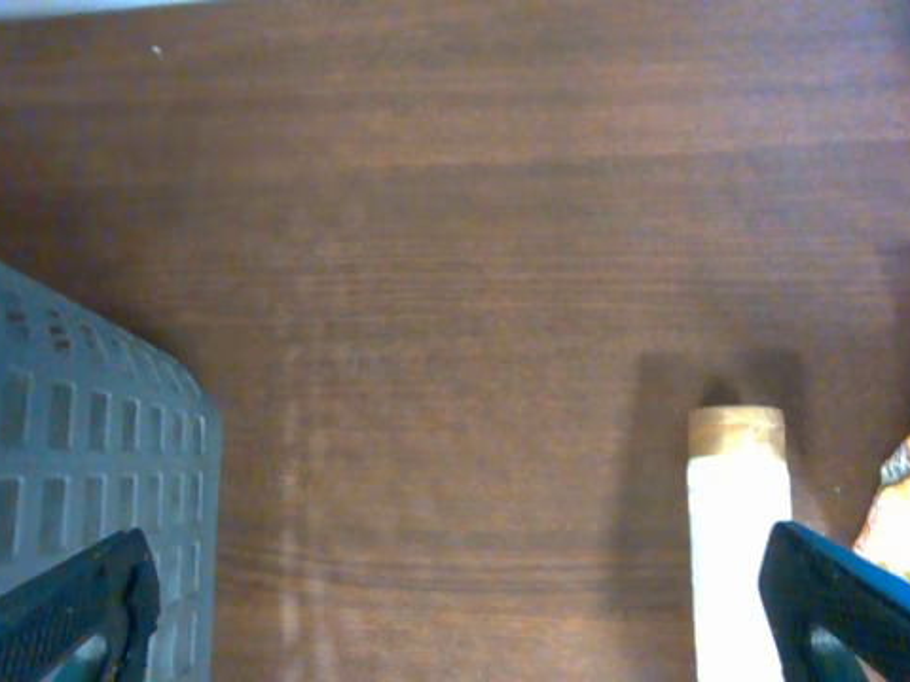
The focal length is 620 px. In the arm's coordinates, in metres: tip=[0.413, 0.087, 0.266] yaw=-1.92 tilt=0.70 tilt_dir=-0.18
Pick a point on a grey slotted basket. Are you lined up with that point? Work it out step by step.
Grey slotted basket: pixel (36, 425)
Going straight down, the gripper lands at: (527, 508)
Error right in the image ≈ -0.166 m
Error up in the image ≈ 0.032 m
Image right, in the arm's axes = (cos(yaw), sin(yaw)) = (cos(-1.92), sin(-1.92)) = (-0.342, -0.940)
Image up, in the arm's axes = (-sin(yaw), cos(yaw)) = (0.940, -0.342)
Move = error right × image right + error up × image up = -0.166 × (-0.342, -0.940) + 0.032 × (0.940, -0.342) = (0.087, 0.145) m
Target = tip + move = (0.413, 0.087) + (0.087, 0.145) = (0.500, 0.232) m
Distance to move = √(0.087² + 0.145²) = 0.169 m
Lined up (within 0.02 m)? 0.169 ≥ 0.02, so no
